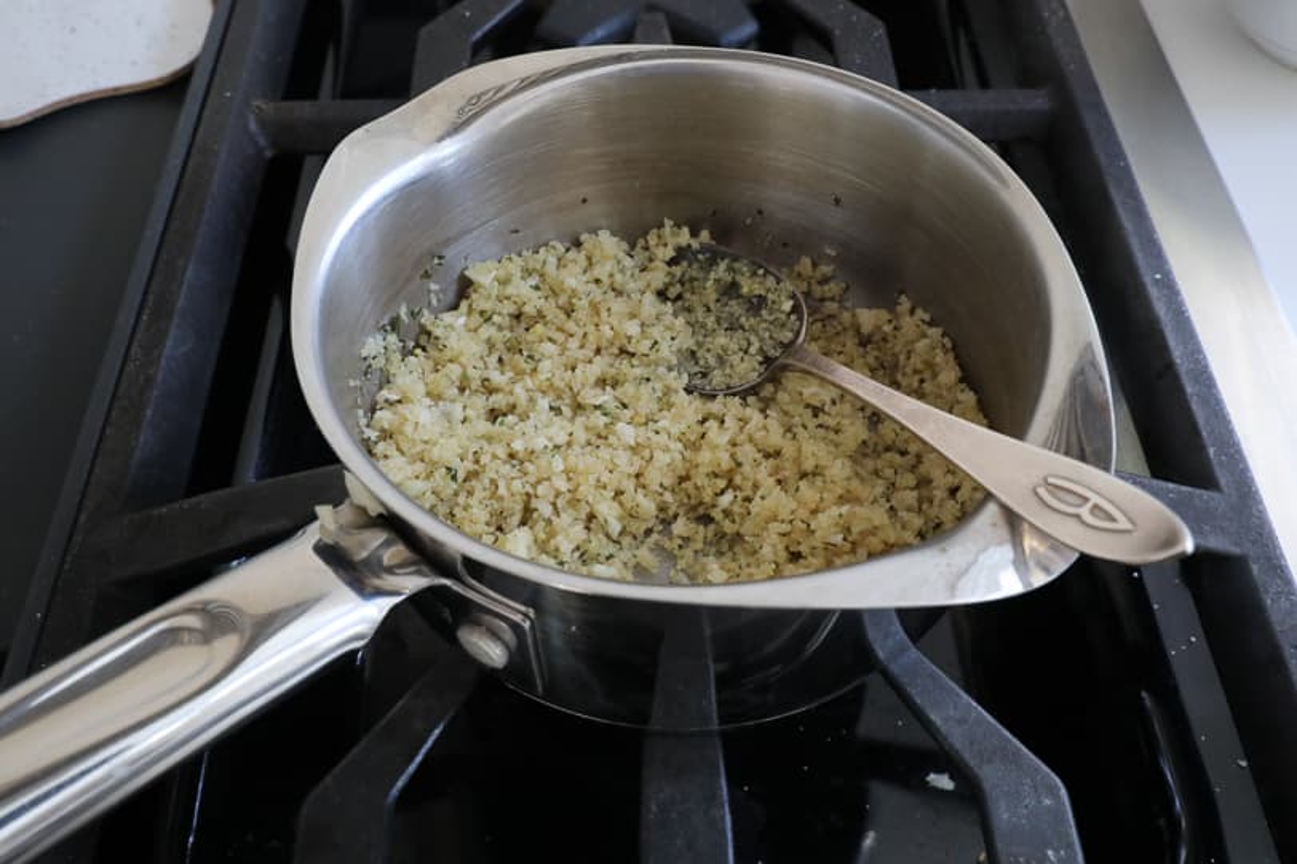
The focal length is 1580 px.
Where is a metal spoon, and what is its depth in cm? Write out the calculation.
Position in the image: (986, 452)
Opposite edges: (679, 261), (1187, 553)
Apparent span = sqrt((1187 - 679)^2 + (553 - 261)^2) = 586 px
Physical span: about 13.8 cm
Depth = focal length * physical span / apparent span = 1580 * 13.8 / 586 = 37.2 cm
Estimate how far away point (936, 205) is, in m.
0.470
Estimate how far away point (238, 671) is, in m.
0.362
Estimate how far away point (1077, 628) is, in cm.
44.8
